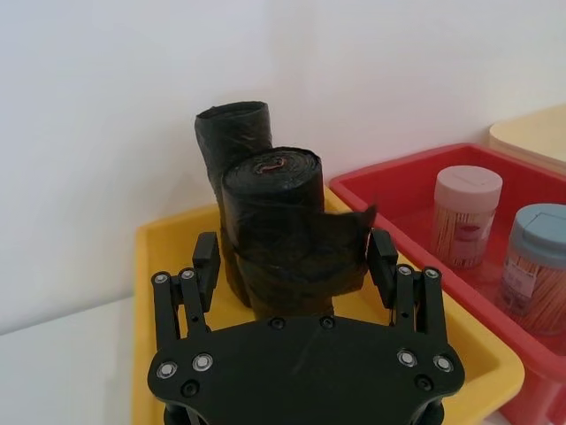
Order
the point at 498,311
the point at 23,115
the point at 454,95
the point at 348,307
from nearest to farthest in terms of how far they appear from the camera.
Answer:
the point at 498,311 < the point at 23,115 < the point at 348,307 < the point at 454,95

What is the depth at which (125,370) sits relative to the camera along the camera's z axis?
27.0 centimetres

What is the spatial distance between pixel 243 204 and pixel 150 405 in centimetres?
11.6

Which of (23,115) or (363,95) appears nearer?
(23,115)

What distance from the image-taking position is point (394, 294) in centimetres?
14.7

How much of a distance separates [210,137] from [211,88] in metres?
0.060

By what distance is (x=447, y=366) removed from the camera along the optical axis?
10.5cm

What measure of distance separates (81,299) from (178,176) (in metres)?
0.153

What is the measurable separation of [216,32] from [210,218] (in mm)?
160

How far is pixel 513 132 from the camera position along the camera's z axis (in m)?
0.416

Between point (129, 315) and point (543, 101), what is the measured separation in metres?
0.541

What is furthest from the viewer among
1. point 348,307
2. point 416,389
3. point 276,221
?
point 348,307

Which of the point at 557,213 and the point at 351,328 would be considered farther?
the point at 557,213

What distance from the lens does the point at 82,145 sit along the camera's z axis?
0.266 meters

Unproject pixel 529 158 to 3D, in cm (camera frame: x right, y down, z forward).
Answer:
(25.4, -5.7, 35.4)

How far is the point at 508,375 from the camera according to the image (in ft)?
0.532

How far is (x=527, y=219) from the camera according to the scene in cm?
24.2

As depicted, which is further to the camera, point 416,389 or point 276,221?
point 276,221

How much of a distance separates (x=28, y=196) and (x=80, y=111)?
0.267ft

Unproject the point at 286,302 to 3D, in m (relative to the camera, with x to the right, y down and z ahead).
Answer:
(0.002, 0.044, 0.174)

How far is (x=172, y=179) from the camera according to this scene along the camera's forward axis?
1.029 feet

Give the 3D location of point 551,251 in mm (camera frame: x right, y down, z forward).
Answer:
(176, 25, 225)

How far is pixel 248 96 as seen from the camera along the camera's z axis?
0.288 m
